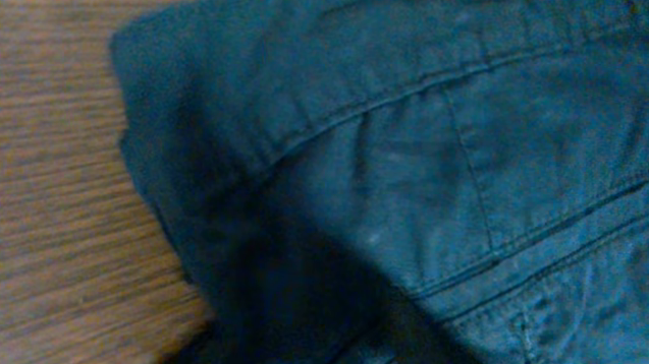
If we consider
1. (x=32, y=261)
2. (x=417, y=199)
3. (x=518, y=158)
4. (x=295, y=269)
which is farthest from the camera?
(x=518, y=158)

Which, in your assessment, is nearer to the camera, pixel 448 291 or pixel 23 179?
pixel 23 179

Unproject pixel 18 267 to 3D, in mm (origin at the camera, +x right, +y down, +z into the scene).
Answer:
(-76, 21, 81)

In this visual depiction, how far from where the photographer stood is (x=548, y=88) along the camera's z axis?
17.2 centimetres

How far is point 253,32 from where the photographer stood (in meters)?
0.110

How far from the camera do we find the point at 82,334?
0.086 m

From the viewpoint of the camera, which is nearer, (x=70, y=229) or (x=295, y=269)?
(x=70, y=229)

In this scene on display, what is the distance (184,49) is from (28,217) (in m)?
0.062

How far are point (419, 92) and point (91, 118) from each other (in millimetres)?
117

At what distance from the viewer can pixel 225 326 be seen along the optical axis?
0.070m

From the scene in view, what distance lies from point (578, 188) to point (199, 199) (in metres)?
0.182

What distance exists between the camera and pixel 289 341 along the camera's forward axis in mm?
107

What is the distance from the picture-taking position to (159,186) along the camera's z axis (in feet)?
0.317

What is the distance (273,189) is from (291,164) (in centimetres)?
1.1

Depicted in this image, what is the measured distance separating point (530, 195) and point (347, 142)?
0.319ft

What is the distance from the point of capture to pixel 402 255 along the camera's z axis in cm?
12.6

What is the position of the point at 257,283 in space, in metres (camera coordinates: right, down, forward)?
(-0.021, 0.032, 0.105)

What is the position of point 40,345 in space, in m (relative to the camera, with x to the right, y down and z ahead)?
(-0.072, 0.041, 0.082)

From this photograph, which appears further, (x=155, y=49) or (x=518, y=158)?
(x=518, y=158)

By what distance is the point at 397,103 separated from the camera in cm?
13.5

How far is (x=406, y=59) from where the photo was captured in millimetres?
138

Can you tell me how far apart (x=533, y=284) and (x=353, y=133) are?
108 mm

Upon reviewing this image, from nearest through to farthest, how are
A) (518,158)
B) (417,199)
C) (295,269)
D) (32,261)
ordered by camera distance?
(32,261) → (295,269) → (417,199) → (518,158)
